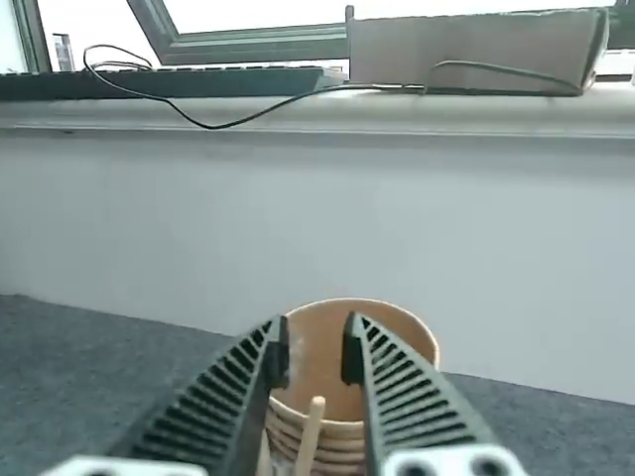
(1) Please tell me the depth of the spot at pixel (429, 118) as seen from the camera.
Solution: 357 millimeters
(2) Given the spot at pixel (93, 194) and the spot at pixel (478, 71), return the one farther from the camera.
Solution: the spot at pixel (93, 194)
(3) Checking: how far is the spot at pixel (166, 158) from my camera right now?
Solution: 495 millimeters
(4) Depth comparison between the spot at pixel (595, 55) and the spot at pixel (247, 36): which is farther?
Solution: the spot at pixel (247, 36)
